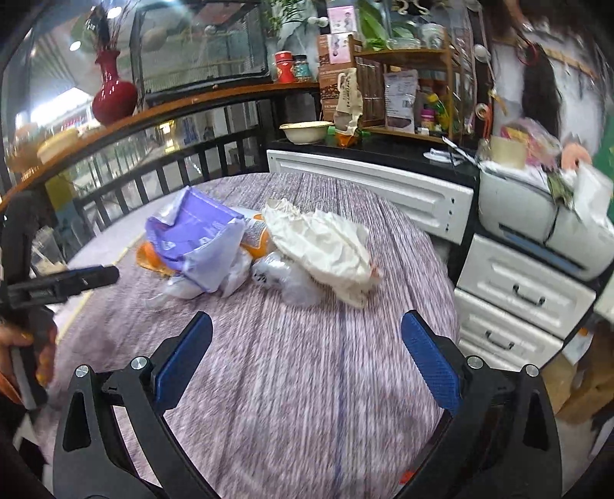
For the spot at pixel (127, 169) and the spot at pixel (324, 273), which is farther from the camera?
The spot at pixel (127, 169)
Which of these is closer to the viewer: the spot at pixel (318, 110) or the spot at pixel (460, 168)?
The spot at pixel (460, 168)
Estimate depth: the spot at pixel (323, 246). Use cm.
Approximately 19.3 cm
What's the depth of the spot at pixel (422, 68) in this frame (cm)?
Approximately 59.2 cm
